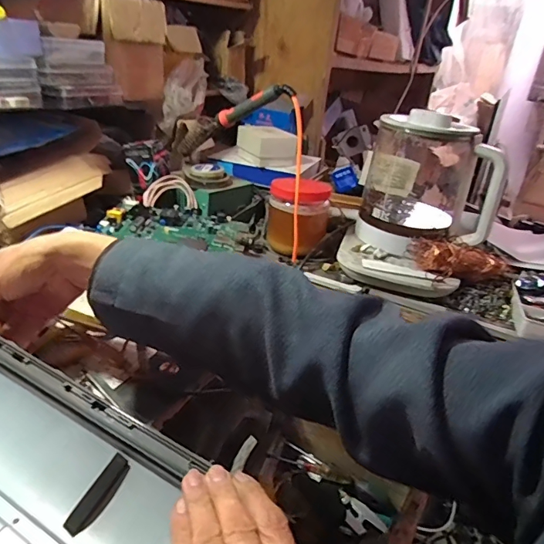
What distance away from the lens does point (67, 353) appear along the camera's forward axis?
459 millimetres

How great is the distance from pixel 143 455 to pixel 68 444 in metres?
0.074

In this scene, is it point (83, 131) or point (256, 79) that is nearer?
point (83, 131)

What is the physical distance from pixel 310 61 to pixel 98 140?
58.5 cm

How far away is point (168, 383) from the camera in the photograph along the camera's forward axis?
45.0 cm

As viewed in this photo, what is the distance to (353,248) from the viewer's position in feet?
2.142

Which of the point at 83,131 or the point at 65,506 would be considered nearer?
the point at 65,506

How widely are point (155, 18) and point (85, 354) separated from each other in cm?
55.4

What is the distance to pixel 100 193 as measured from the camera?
73.1 cm

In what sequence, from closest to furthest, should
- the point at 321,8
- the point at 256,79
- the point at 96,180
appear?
the point at 96,180, the point at 321,8, the point at 256,79

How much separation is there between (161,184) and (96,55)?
0.205 m

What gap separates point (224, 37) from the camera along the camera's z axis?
3.267 feet

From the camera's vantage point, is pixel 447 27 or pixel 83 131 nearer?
pixel 83 131

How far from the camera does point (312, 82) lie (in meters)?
1.074

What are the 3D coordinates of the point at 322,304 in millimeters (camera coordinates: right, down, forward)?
(36, 23, 325)

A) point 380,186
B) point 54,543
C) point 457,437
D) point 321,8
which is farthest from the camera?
point 321,8

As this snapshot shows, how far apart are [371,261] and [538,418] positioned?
0.389m

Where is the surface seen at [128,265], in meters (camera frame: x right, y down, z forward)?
(-0.122, -0.006, 0.377)

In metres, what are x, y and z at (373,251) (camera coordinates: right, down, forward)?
(0.146, -0.030, 0.643)

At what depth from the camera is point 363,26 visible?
113.5cm

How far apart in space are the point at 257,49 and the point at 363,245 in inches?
28.34

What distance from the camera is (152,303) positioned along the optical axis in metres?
0.364

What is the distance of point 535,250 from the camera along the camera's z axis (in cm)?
65.9
